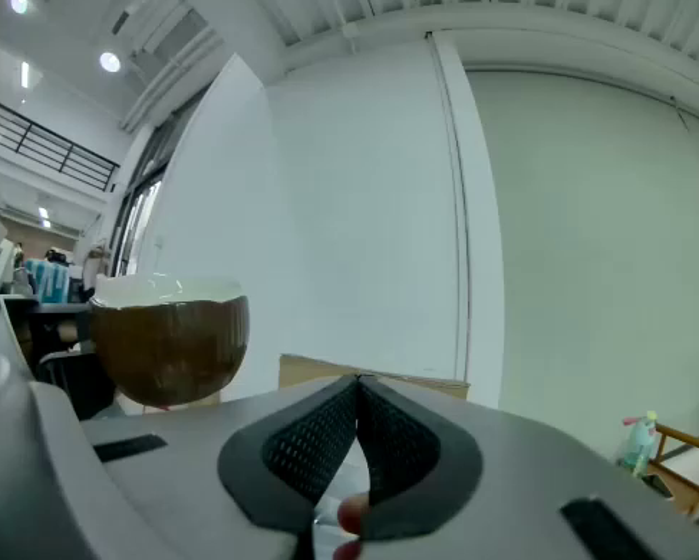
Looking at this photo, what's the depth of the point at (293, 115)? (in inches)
39.4 in

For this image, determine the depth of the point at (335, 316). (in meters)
0.697 m

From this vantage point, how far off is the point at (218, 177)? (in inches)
43.8 in

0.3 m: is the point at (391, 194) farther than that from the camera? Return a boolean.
true

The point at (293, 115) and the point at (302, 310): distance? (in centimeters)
105.8 cm

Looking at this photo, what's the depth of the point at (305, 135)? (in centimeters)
92.8 cm

